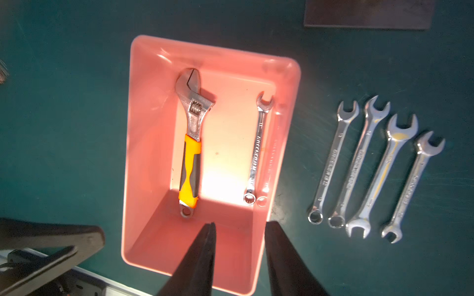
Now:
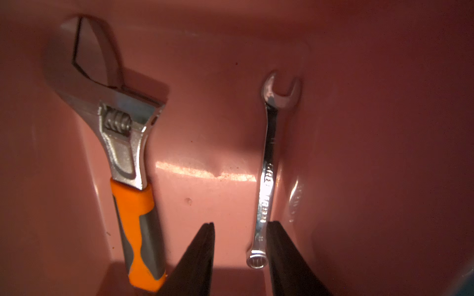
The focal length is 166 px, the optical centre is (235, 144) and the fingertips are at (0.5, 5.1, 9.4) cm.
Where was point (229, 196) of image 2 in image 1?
[237, 154]
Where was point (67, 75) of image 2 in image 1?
[183, 89]
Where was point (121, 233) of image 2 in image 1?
[183, 164]
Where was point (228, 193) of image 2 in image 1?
[237, 152]
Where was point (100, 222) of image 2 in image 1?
[171, 162]
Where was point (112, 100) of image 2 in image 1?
[197, 98]
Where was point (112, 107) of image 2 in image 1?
[195, 101]
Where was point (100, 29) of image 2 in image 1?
[197, 73]
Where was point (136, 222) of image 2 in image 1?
[192, 157]
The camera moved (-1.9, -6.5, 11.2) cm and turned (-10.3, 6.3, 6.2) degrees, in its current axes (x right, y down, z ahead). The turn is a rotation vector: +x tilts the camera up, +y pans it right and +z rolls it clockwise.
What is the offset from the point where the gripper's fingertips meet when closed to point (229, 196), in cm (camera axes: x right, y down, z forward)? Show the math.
In image 1: (237, 154)
Lens distortion: small
Without the rotation = (237, 154) rotated by (10.3, -6.3, -6.2) degrees = (218, 125)
Disparity in y = 125 - 196 = -71 px
Pixels from centre = 125 - 144 = -19 px
Depth = (focal length · move down - pixels from centre · move ahead) / disparity = (166 · (-6.5) - (-19) · 11.2) / (-71) = (-1079 - (-212.8)) / (-71) = -866.2 / (-71) = 12.2 cm
Right of the camera ≈ -0.4 cm
Down from the camera ≈ 3.5 cm
Offset = (right, down, depth) - fingertips = (-0.4, 3.5, 12.2) - (0.5, 5.1, 9.4) = (-0.9, -1.6, 2.8) cm
Would the fingertips close on that exact spot? no
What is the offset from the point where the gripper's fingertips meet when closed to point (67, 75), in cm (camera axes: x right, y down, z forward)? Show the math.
In image 1: (183, 89)
Lens distortion: small
Without the rotation = (183, 89) rotated by (10.3, -6.3, -6.2) degrees = (149, 58)
Disparity in x = 149 - 67 = 82 px
Pixels from centre = 149 - 235 = -86 px
Depth = (focal length · move right - pixels from centre · move ahead) / disparity = (166 · (-1.9) - (-86) · 11.2) / 82 = (-315.4 - (-963.2)) / 82 = 647.8 / 82 = 7.9 cm
Right of the camera ≈ -8.0 cm
Down from the camera ≈ -3.1 cm
Offset = (right, down, depth) - fingertips = (-8.0, -3.1, 7.9) - (0.5, 5.1, 9.4) = (-8.5, -8.2, -1.5) cm
Would the fingertips close on that exact spot? no
